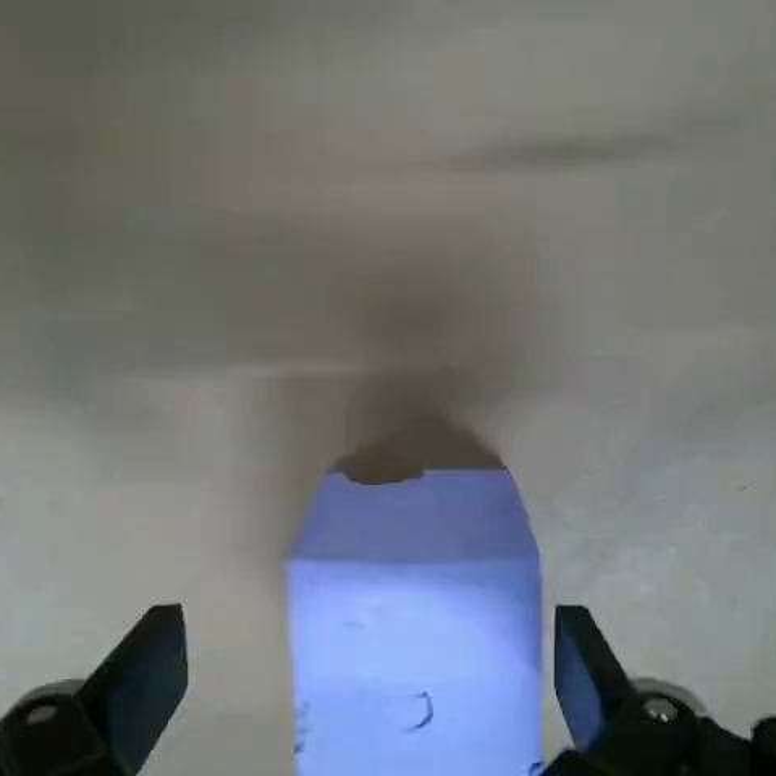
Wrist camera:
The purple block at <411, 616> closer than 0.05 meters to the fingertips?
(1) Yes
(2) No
1

